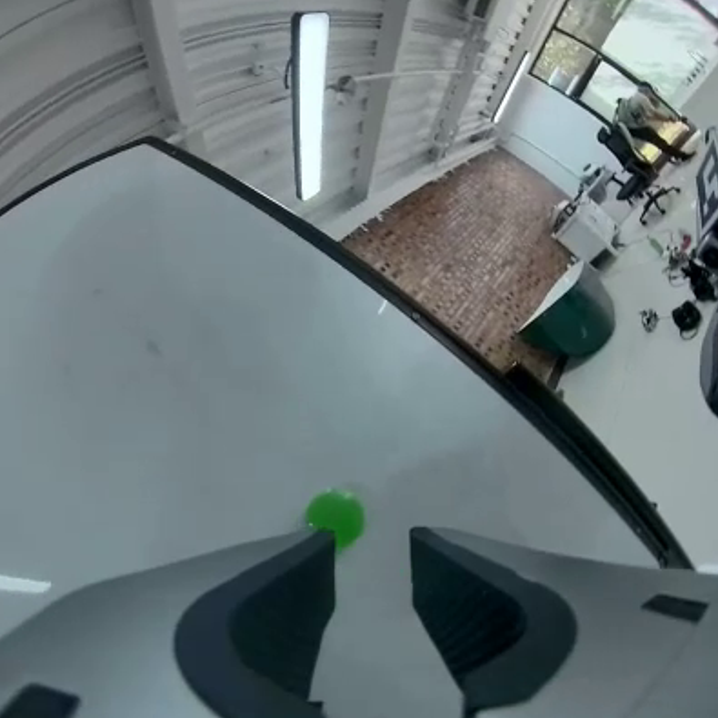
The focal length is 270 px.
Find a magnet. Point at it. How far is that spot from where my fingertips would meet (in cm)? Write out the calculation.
Where the fingertips would meet: pixel (391, 514), depth ≈ 11.0 cm
Magnet: pixel (333, 517), depth ≈ 15.9 cm
Ahead = object depth - fingertip depth = 15.9 - 11.0 = 4.9 cm
Right of the fingertips ≈ -3.2 cm
Down from the fingertips ≈ 2.6 cm
Straight-line distance = √(ahead² + right² + down²) = √(4.9² + (-3.2)² + 2.6²) = 6.4 cm
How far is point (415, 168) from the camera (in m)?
2.99
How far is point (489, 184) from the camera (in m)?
3.13
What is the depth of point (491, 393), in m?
0.23
